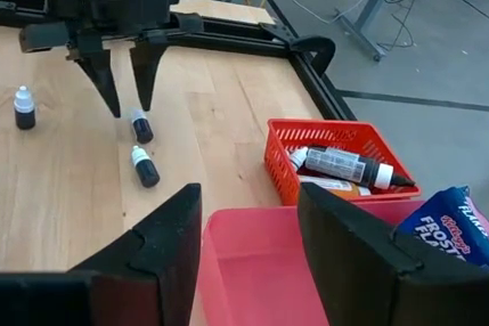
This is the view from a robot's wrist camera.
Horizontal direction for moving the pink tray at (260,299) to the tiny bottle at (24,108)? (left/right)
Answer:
left
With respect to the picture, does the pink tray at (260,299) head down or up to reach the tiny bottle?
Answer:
up
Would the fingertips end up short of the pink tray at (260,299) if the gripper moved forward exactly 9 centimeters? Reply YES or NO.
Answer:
YES
